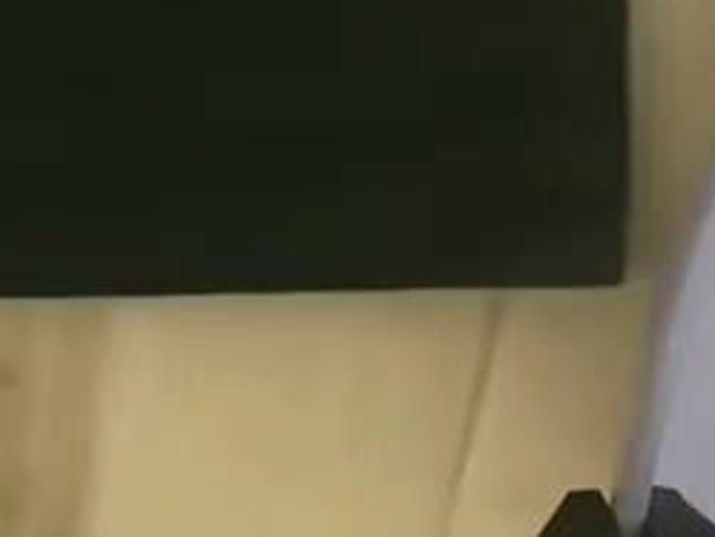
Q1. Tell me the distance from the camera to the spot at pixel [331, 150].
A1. 22.6cm or so.

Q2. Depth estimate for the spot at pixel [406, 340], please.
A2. That's 23.4cm.

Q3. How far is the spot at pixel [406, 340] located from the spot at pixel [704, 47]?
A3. Somewhere around 10.0cm.

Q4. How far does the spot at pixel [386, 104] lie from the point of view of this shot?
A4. Approximately 22.3cm.

